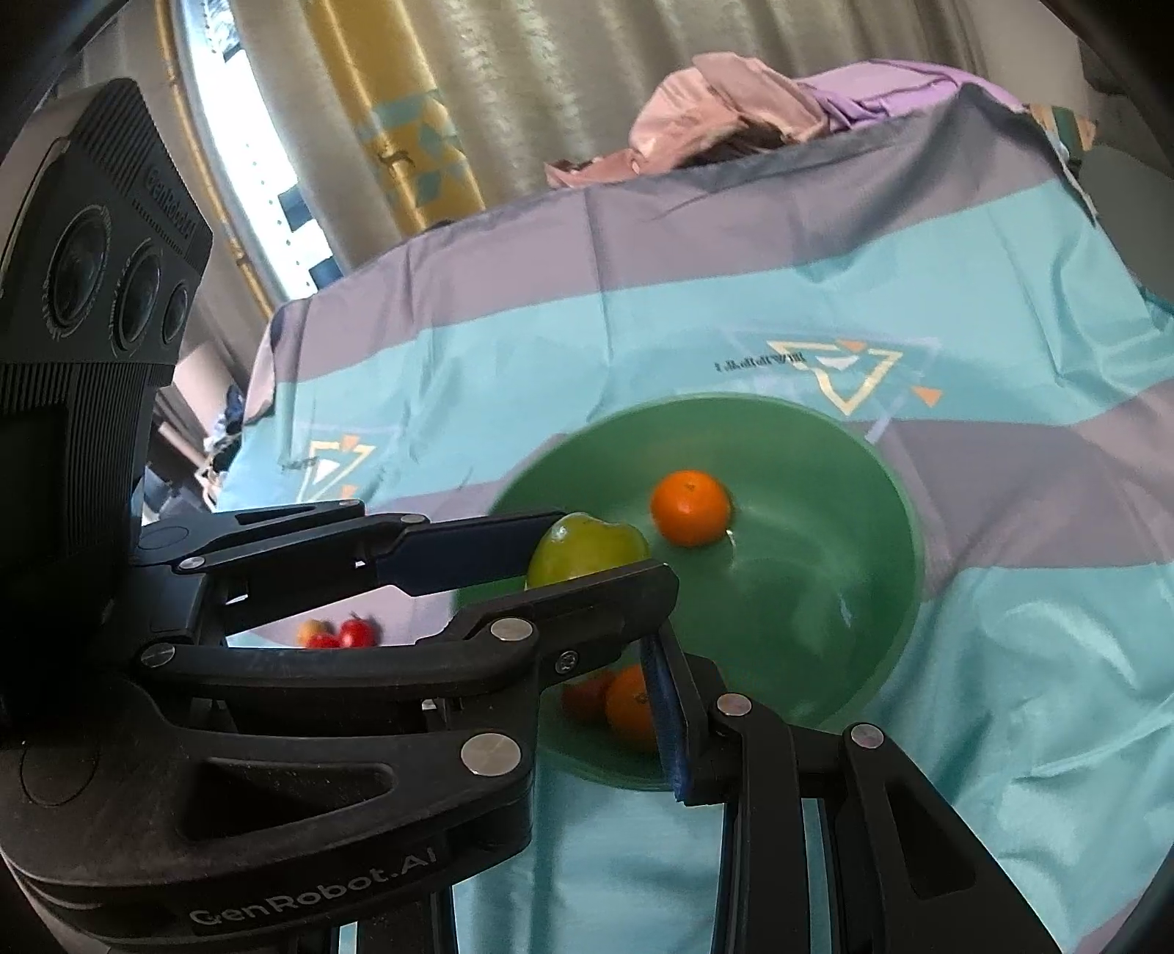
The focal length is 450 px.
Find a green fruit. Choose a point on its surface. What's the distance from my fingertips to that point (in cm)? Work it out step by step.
Where the fingertips would meet: pixel (588, 627), depth ≈ 12.9 cm
Green fruit: pixel (580, 544), depth ≈ 11.0 cm
Forward = object depth - fingertip depth = 11.0 - 12.9 = -1.9 cm
Right of the fingertips ≈ -0.2 cm
Down from the fingertips ≈ -2.6 cm
Total distance = √(forward² + right² + down²) = √((-1.9)² + (-0.2)² + (-2.6)²) = 3.2 cm
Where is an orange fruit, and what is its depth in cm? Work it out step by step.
Location: (690, 505)
Edge pixels: (650, 508), (731, 508)
Apparent size = 731 - 650 = 81 px
True size ≈ 4.7 cm
Depth = focal length · true size / apparent size = 450 · 4.7 / 81 = 26.1 cm
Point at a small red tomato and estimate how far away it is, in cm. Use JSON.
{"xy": [356, 634], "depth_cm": 27.6}
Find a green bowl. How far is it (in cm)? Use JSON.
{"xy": [805, 601], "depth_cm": 21.1}
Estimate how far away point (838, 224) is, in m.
0.350
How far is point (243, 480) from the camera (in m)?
0.535
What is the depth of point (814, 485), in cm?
21.6
